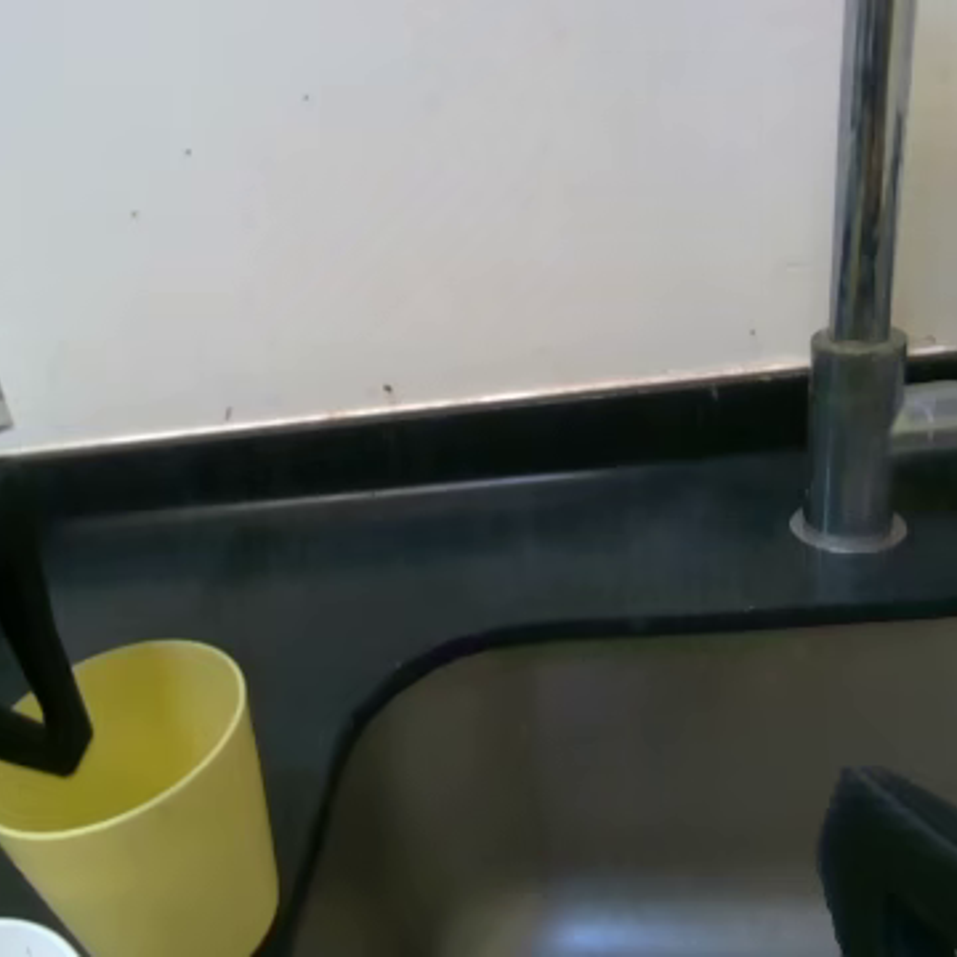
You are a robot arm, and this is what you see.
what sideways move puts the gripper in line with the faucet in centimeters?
Roughly 19.7 cm right.
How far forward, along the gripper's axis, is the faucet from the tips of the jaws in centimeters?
The faucet is 26.7 cm ahead.
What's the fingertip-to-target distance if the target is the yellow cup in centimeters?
Around 14.5 cm to the yellow cup.
